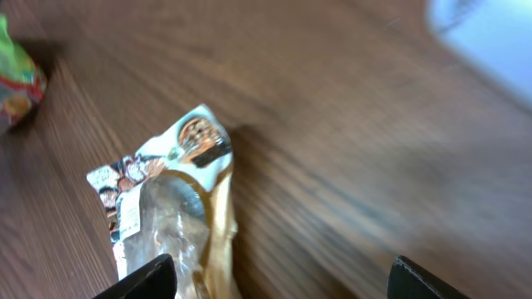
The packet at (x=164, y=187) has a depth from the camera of 17.9 centimeters.
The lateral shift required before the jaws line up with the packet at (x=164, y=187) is 7.1 centimeters to the left.
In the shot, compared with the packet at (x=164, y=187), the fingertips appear lower.
